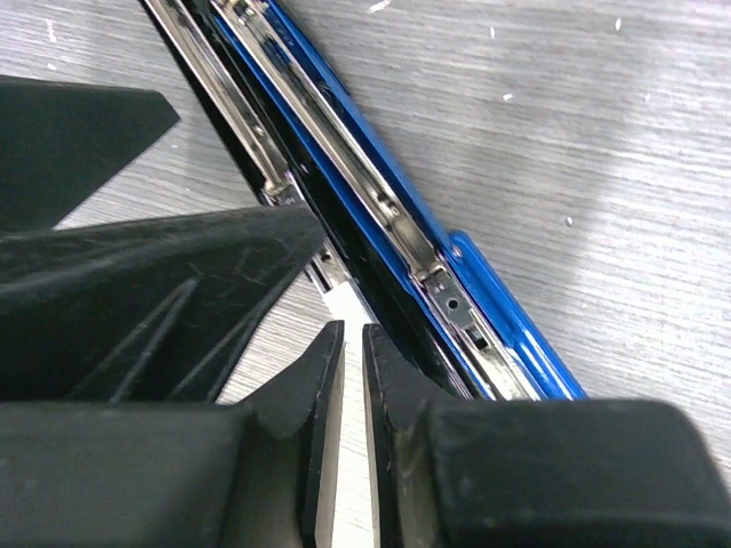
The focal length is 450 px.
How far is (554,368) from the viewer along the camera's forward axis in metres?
0.18

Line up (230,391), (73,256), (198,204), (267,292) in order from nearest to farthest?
(73,256) < (267,292) < (198,204) < (230,391)

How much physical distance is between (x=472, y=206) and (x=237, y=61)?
0.369 feet

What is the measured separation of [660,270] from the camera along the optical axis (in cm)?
17.0

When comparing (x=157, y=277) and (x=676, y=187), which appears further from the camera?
(x=676, y=187)

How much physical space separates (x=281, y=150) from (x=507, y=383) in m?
0.13

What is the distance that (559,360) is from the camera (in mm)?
187

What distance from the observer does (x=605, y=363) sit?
0.603 feet

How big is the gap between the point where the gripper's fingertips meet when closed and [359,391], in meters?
0.08

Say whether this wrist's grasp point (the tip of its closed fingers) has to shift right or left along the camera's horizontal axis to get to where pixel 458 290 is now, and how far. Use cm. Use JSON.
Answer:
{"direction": "right", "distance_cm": 4.0}

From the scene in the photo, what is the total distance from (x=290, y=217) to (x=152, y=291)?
0.04 metres

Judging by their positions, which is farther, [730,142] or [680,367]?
[680,367]

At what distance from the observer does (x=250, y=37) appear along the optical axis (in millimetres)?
175

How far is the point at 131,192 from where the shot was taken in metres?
0.24

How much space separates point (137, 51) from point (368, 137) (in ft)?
0.45

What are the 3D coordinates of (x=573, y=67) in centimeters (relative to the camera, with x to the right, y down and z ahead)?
(8.0, -7.8, 16.5)

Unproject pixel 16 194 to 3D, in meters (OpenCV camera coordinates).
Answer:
(-0.115, -0.029, 0.149)

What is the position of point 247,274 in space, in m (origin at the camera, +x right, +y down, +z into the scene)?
(-0.026, -0.001, 0.106)

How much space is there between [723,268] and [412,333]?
117 millimetres

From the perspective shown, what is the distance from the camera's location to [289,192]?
185 millimetres

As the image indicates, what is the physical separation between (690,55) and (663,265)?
2.91 inches

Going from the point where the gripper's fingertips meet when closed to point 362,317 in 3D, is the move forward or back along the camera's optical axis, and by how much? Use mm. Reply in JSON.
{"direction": "forward", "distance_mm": 28}

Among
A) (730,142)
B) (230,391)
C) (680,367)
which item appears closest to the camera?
(730,142)

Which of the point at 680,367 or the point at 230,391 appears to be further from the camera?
the point at 230,391

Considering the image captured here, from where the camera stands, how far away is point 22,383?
80 mm

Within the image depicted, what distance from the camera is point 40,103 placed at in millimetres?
141

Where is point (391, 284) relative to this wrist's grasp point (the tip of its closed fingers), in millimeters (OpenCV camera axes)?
(15, -16, 33)
